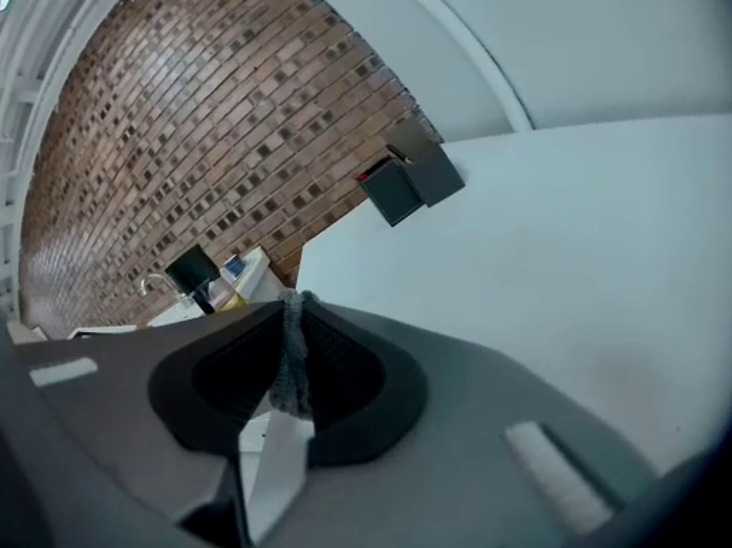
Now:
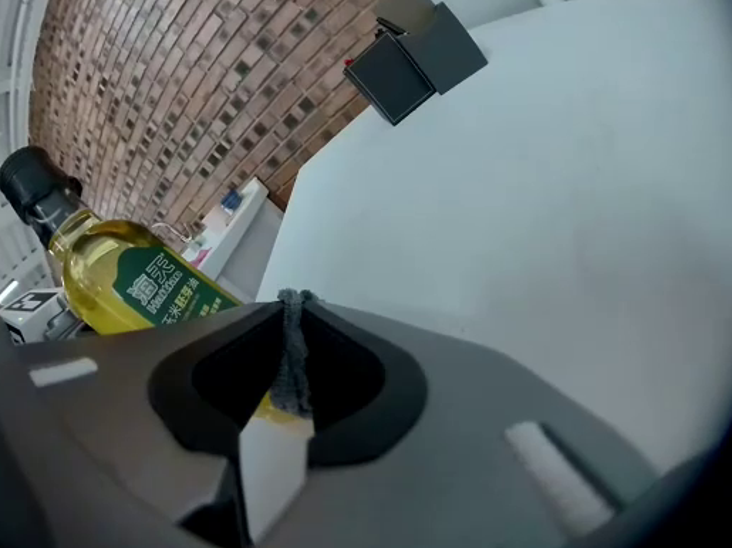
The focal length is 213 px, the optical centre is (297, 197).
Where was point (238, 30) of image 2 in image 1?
[265, 118]
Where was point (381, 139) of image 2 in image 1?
[379, 236]
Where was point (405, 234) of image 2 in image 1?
[402, 313]
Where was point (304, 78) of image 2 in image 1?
[315, 168]
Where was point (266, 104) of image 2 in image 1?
[279, 184]
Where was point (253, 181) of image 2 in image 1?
[257, 249]
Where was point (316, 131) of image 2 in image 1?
[320, 213]
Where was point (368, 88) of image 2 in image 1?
[375, 197]
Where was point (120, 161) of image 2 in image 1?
[128, 206]
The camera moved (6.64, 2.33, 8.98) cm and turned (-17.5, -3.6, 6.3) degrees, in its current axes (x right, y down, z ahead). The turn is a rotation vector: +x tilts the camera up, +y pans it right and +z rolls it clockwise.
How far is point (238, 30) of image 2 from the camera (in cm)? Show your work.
Match in image 1: (265, 118)
Lens distortion: too large to triangulate
Depth ≈ 55.8 cm
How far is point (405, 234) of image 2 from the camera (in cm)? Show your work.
Match in image 1: (402, 313)
Lens distortion: too large to triangulate
Depth ≈ 14.6 cm
